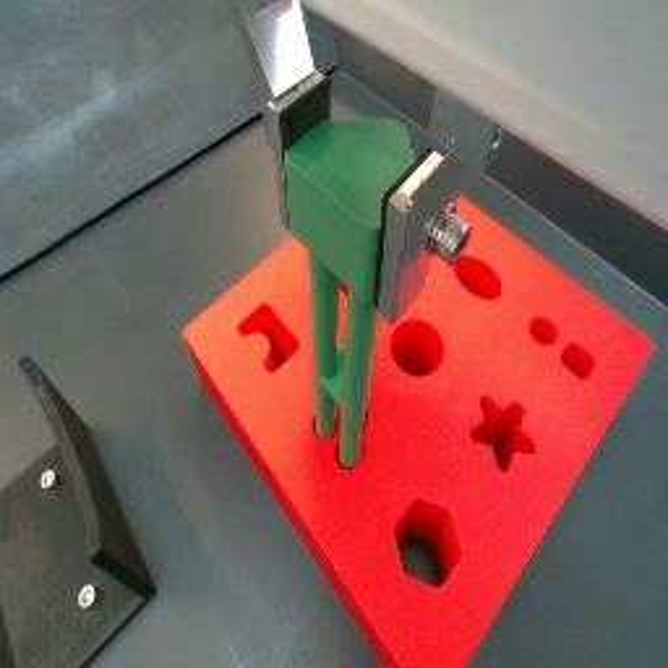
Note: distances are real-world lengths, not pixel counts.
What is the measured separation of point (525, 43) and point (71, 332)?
38.6 centimetres

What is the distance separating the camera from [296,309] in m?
0.291

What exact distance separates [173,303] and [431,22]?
1.080ft

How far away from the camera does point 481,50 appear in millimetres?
70

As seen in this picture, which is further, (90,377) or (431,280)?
(90,377)

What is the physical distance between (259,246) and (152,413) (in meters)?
0.152

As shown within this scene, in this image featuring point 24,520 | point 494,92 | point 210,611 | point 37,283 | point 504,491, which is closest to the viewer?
point 494,92

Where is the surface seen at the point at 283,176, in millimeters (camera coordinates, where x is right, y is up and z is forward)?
(-14, 39, 134)

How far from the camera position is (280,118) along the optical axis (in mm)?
124

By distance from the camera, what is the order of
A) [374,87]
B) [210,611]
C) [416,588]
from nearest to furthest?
[416,588] < [210,611] < [374,87]

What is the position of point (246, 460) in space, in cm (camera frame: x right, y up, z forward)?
(-5.8, -6.9, 29.4)

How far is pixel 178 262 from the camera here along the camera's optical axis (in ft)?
1.270

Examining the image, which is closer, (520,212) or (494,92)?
(494,92)

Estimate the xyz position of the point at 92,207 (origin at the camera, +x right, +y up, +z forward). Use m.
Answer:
(-0.239, 0.097, 0.413)

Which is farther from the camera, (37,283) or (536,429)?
(37,283)

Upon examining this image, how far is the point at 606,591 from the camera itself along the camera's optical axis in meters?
0.247

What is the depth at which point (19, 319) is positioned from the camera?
0.362 metres

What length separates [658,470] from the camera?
0.918 ft

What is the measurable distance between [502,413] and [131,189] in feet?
1.287

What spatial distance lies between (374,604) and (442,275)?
177 millimetres

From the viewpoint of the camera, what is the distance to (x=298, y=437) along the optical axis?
0.246 metres

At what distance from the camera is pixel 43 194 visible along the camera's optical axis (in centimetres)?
39.6

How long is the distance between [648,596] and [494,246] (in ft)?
0.637
